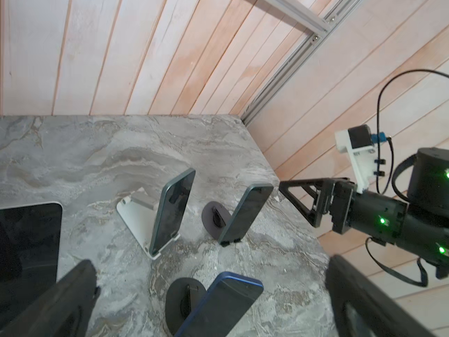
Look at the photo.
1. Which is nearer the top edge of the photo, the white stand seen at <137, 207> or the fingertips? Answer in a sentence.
The white stand seen at <137, 207> is nearer the top of the photo than the fingertips.
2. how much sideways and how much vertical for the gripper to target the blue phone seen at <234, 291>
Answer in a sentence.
0.034 m right and 0.216 m down should do it.
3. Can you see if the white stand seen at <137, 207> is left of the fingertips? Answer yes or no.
Yes.
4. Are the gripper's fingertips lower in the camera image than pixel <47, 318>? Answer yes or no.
No.
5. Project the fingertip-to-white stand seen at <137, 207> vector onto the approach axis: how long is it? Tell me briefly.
About 0.277 m along the axis.
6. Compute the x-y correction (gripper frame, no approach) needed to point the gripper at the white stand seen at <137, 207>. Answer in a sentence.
To center the white stand seen at <137, 207> on the tool axis, the gripper moves 0.133 m left and 0.220 m down.
